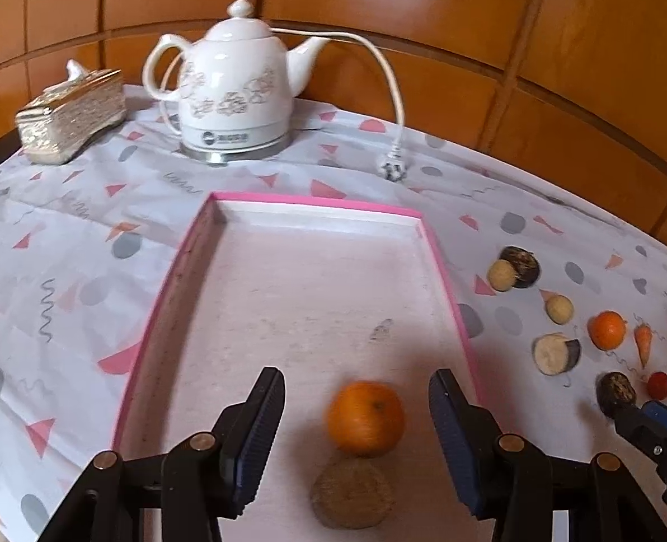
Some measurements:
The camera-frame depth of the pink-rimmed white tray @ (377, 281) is 26.2 cm.
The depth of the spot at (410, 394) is 19.4 cm.
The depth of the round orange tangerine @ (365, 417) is 14.7 cm.
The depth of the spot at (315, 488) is 12.7 cm.
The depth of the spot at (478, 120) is 43.7 cm.
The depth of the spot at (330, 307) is 23.7 cm.
